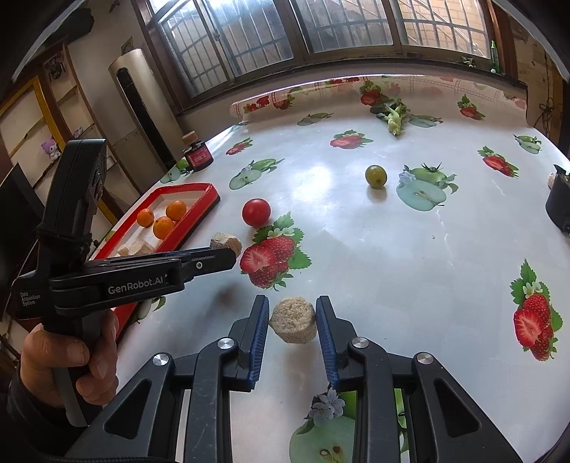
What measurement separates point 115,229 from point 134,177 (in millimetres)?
1833

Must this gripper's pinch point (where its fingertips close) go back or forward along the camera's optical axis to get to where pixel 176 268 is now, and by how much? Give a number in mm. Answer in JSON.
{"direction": "back", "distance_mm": 18}

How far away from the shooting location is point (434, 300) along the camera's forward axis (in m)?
0.14

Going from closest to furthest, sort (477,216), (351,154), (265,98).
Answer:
(477,216) < (351,154) < (265,98)

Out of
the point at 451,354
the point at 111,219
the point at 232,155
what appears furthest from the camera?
the point at 111,219

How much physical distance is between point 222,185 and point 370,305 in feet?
1.03

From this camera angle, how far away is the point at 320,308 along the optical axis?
10.5 centimetres

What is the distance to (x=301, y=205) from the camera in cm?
25.5

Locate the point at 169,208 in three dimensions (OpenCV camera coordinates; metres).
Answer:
(-0.190, -0.057, 0.302)

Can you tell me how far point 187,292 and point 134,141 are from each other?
2.29 meters

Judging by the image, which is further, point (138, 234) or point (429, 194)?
point (138, 234)

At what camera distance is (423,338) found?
12.3 cm

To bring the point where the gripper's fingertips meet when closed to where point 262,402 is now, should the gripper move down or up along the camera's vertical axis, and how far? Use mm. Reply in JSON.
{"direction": "down", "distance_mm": 75}

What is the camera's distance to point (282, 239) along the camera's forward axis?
22.6cm

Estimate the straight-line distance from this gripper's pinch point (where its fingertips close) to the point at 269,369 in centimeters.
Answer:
5.8

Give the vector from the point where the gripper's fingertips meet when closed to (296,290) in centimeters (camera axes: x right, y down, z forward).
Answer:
(0.4, 0.1, 5.3)

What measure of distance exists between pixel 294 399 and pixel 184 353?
109mm

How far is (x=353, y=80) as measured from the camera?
398 mm

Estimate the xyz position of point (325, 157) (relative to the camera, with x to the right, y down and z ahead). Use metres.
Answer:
(0.054, -0.136, 0.319)

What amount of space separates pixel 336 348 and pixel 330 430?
3.30 inches

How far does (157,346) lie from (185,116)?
2.23m

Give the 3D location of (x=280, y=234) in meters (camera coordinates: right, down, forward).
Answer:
(-0.011, -0.011, 0.233)

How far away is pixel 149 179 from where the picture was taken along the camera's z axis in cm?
184.4

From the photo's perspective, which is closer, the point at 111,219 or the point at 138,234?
the point at 138,234

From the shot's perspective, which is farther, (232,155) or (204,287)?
(232,155)

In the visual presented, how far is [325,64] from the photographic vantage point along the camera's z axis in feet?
3.16

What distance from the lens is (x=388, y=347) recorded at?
0.422 feet
